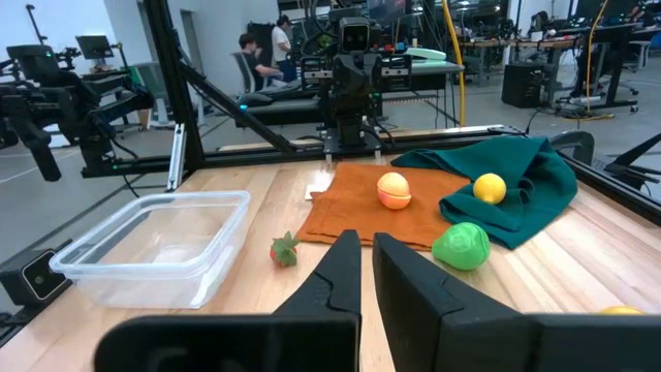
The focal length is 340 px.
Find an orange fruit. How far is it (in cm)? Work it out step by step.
Location: (392, 191)
Endpoints: (394, 172), (394, 209)
Apparent size = 209 - 172 = 37 px
Real size ~ 5.6 cm
Depth = focal length * real size / apparent size = 340 * 5.6 / 37 = 51.5 cm
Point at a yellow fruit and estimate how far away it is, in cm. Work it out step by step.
Location: (488, 186)
Endpoints: (490, 173), (490, 204)
Apparent size = 204 - 173 = 31 px
Real size ~ 4.7 cm
Depth = focal length * real size / apparent size = 340 * 4.7 / 31 = 51.5 cm
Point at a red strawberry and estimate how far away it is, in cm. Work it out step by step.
Location: (284, 248)
Endpoints: (283, 266), (284, 235)
Apparent size = sqrt((284 - 283)**2 + (266 - 235)**2) = 31 px
Real size ~ 3.6 cm
Depth = focal length * real size / apparent size = 340 * 3.6 / 31 = 39.5 cm
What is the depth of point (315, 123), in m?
1.119
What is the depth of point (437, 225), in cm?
44.9
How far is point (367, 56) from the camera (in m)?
0.536
